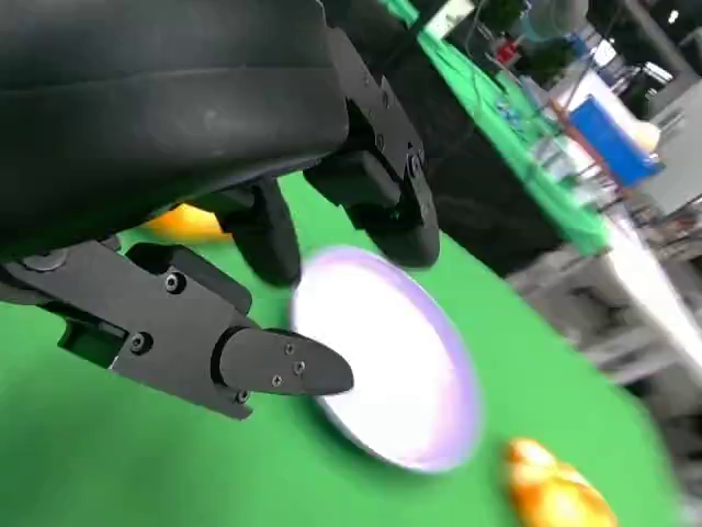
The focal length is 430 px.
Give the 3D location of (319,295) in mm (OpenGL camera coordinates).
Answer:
(-30, -25, -355)

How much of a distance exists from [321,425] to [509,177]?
818 millimetres

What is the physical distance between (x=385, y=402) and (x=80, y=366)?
0.21 metres

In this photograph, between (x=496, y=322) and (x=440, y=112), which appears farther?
(x=440, y=112)

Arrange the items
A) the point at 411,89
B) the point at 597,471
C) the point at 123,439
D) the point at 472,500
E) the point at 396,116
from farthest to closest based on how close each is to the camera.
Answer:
1. the point at 411,89
2. the point at 597,471
3. the point at 472,500
4. the point at 123,439
5. the point at 396,116

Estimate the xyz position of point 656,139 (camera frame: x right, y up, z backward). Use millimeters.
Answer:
(682, 286, -972)

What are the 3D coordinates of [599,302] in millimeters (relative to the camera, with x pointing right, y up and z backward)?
(1540, -238, -2726)

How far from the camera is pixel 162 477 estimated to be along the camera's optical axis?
212 millimetres

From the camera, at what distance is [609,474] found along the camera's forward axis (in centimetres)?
51.2

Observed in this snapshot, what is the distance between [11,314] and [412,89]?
2.804 feet

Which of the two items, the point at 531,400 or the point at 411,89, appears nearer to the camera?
the point at 531,400

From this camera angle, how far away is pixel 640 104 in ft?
13.25

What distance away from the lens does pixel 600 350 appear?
3.778ft

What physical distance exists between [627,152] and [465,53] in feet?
1.48

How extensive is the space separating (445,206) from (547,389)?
562mm

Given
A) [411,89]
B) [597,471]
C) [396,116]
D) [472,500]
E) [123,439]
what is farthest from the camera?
[411,89]

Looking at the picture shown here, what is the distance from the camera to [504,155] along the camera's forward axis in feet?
3.08

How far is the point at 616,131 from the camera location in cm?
93.5

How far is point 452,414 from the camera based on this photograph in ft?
1.22

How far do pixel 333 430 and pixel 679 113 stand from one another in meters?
1.57

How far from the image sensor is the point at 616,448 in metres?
0.57

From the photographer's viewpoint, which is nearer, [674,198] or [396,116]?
[396,116]

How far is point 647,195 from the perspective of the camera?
122.8cm
